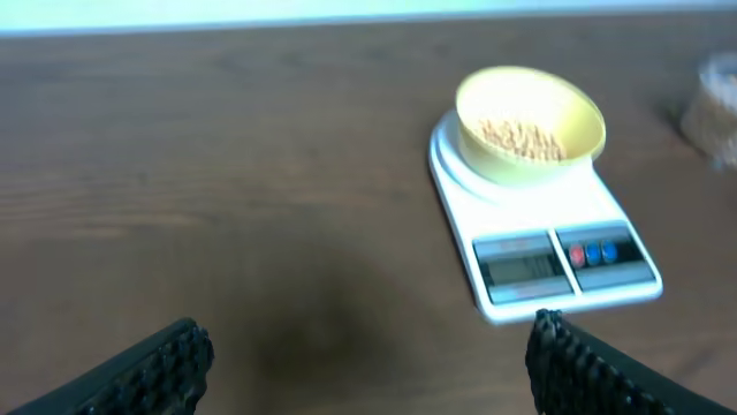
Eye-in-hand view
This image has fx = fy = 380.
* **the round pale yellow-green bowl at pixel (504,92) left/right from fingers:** 122 mm right.
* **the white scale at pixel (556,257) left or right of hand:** Right.
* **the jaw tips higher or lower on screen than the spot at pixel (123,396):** Higher.
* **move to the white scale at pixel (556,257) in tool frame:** 145 mm right; 91 mm down; 175 mm forward.
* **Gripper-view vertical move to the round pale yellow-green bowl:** Up.
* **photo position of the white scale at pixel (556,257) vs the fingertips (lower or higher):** Higher.
